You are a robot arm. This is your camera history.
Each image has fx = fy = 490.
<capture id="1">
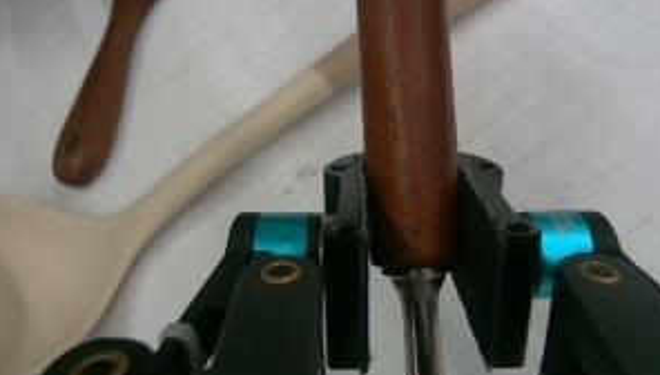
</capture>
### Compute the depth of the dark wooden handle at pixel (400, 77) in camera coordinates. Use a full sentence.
The camera sees the dark wooden handle at pixel (400, 77) at a depth of 9.3cm.

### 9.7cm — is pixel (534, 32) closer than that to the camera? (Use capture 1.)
no

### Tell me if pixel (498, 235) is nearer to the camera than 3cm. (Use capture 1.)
no

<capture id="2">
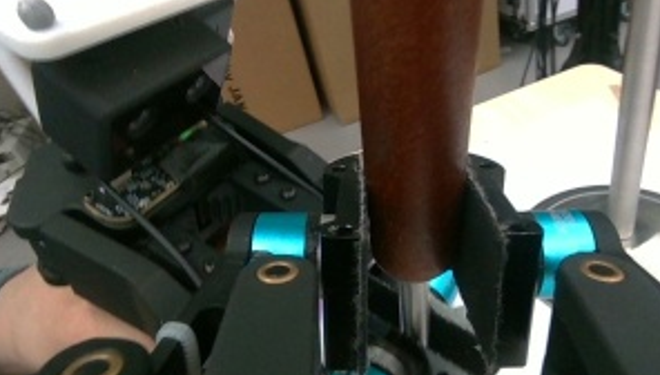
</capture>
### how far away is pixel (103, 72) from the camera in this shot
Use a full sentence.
The distance between the lens and pixel (103, 72) is 10.7cm.

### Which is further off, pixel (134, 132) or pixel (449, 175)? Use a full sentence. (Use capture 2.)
Of the pair pixel (134, 132) and pixel (449, 175), the one farther out is pixel (134, 132).

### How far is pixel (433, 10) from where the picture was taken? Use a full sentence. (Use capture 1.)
Pixel (433, 10) appears at a camera distance of 9.4cm.

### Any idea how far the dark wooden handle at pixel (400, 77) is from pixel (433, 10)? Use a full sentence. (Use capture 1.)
The Euclidean distance from the dark wooden handle at pixel (400, 77) to pixel (433, 10) measures 1.6cm.

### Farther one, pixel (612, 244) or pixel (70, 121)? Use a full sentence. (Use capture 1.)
Of pixel (612, 244) and pixel (70, 121), the camera is farther from pixel (70, 121).

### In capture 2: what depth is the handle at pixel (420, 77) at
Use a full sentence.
The distance between the lens and the handle at pixel (420, 77) is 6.9cm.

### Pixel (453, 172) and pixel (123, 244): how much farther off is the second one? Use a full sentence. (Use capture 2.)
With pixel (453, 172) set to zero depth, pixel (123, 244) sits at 4.8cm.

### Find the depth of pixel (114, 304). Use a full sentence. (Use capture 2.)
Pixel (114, 304) is at a depth of 13.1cm.

